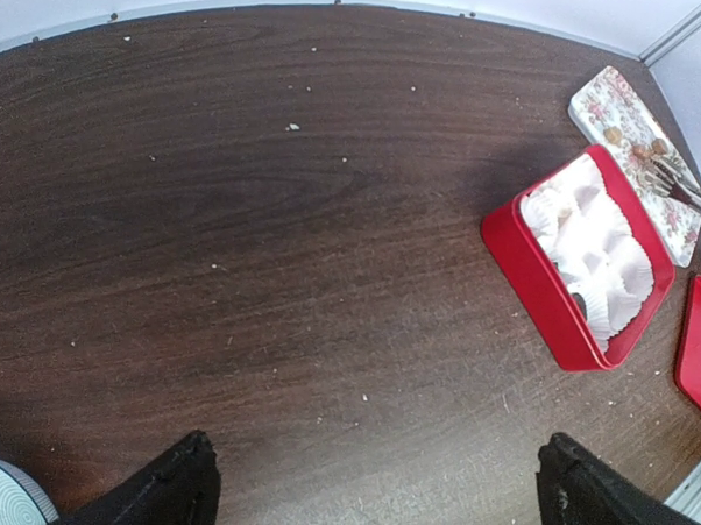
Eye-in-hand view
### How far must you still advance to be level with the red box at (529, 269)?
22.7 centimetres along the approach axis.

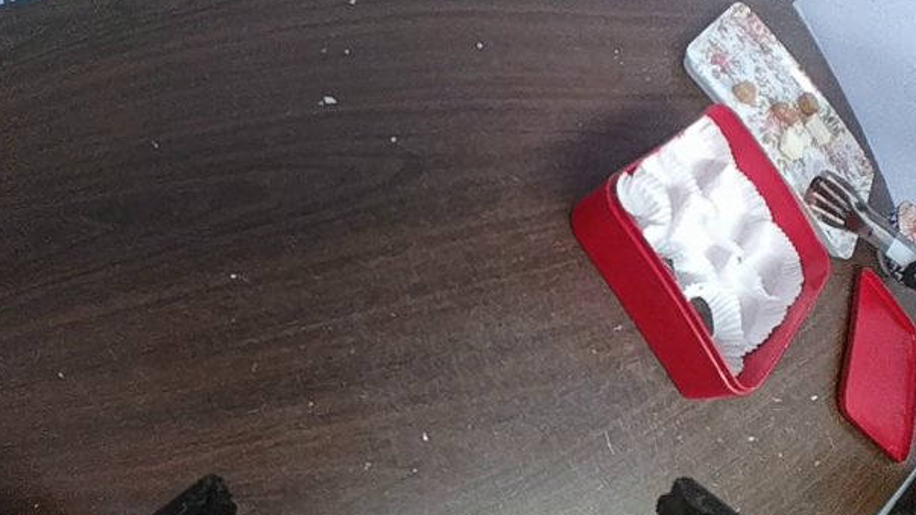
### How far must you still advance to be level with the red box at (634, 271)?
23.2 centimetres along the approach axis.

